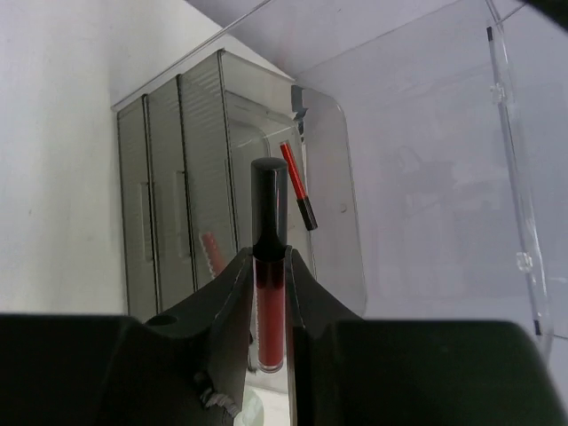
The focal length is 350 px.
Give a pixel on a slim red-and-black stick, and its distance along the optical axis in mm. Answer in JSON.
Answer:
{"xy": [270, 213], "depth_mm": 126}

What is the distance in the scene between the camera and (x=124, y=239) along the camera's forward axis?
1.136ft

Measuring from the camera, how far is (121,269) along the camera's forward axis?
0.341 meters

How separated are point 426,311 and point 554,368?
5.50 inches

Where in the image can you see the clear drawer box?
(175, 184)

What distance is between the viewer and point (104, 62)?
0.354 metres

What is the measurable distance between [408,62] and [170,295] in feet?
1.538

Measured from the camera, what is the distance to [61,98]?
0.317 meters

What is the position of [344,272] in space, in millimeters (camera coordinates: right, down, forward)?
(67, 61, 387)

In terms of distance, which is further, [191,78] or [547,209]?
[547,209]

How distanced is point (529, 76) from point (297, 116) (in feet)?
0.936

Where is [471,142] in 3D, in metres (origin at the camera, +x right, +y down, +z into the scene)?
(0.243, -0.098, 0.447)

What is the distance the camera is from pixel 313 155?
0.413 m

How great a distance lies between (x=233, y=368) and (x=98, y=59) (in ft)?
1.227

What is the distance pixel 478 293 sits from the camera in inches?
16.54

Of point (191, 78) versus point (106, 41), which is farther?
point (106, 41)

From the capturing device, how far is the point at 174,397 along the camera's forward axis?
0.051 meters

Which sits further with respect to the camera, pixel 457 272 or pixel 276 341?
pixel 457 272

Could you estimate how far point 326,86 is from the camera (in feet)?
2.032
